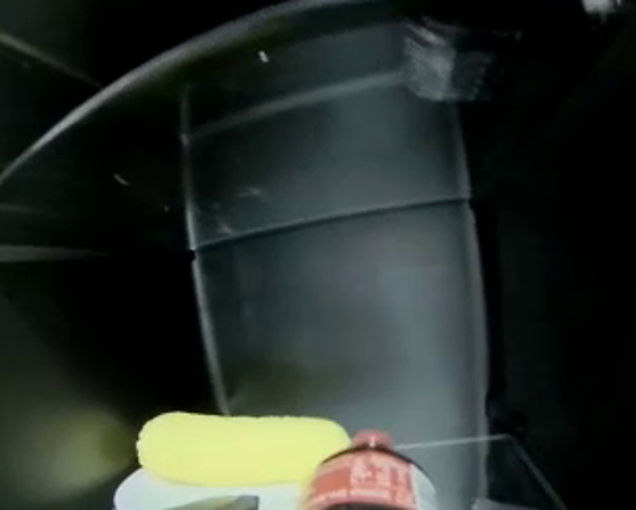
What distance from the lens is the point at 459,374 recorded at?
0.234m

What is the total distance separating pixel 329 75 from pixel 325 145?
0.230ft

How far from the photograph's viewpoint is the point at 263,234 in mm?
305

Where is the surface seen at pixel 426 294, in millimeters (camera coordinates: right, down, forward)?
(91, 30, 253)

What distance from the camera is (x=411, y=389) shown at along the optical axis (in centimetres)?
24.5

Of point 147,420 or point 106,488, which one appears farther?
point 147,420

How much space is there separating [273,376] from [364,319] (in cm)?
10.7

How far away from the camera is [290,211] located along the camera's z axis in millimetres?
298

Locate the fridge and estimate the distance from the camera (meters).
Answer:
(323,242), 0.286 meters

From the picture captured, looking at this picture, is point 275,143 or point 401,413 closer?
point 401,413

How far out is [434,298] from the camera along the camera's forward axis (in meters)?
0.250

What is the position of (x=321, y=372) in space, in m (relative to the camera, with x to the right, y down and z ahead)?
(0.001, 0.106, 0.272)

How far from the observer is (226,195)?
320 mm

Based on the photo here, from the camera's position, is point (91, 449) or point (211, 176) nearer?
point (91, 449)

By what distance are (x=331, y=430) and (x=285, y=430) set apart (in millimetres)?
32

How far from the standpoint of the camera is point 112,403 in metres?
0.204

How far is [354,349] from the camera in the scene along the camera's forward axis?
26.5 cm

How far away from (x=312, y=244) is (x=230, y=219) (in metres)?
0.090
